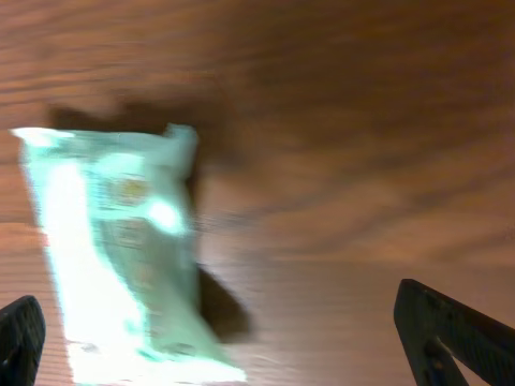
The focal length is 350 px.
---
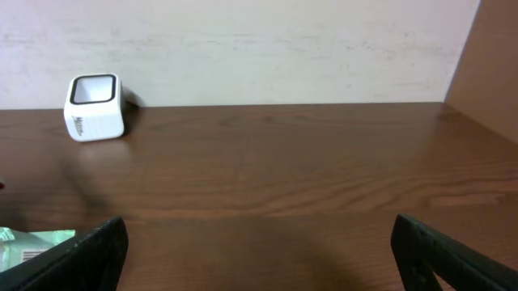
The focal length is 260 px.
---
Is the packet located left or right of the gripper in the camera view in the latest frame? Left.
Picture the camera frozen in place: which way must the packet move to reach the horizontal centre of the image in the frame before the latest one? Right.
